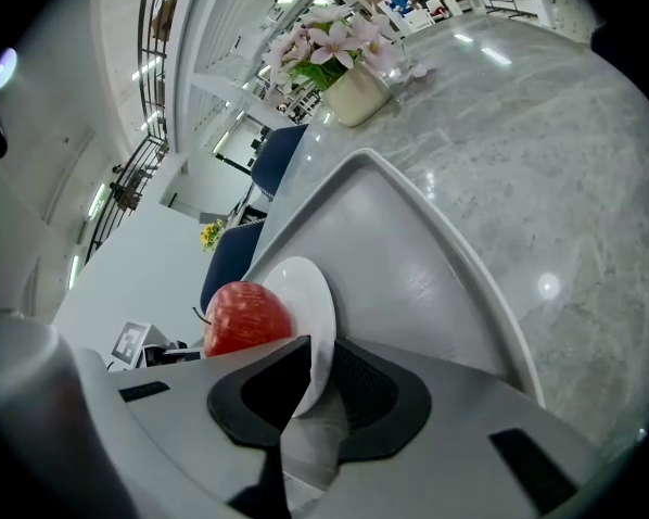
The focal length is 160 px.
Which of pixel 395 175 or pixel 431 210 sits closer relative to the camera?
pixel 431 210

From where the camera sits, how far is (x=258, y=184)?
51.6 cm

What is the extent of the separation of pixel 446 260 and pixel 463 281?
16mm

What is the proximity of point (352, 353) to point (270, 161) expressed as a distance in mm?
639

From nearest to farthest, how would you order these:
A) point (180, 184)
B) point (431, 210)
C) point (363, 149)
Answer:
point (431, 210), point (363, 149), point (180, 184)

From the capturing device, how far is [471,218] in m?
0.084

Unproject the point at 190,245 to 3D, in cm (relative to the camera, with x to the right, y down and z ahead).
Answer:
(-203.4, -20.6, 207.3)

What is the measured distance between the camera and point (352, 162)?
15.5 cm

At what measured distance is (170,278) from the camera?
1842mm

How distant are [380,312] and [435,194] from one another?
98 millimetres

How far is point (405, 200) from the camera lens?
0.368 ft

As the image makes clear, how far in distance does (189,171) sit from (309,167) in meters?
5.451

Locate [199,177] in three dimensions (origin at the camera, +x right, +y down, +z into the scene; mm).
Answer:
(-3571, -2344, 3703)

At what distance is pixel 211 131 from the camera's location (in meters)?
3.571

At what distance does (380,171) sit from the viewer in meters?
0.132

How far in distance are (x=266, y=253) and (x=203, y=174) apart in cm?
549.8

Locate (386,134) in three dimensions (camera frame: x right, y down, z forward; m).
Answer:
(0.079, -0.157, 0.169)

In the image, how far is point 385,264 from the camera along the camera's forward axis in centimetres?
11.5

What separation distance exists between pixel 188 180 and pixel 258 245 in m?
5.230

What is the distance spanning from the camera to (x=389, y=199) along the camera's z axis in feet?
0.415

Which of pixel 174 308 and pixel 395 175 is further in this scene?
pixel 174 308

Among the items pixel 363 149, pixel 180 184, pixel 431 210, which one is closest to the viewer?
pixel 431 210

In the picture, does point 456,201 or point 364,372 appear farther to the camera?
point 456,201
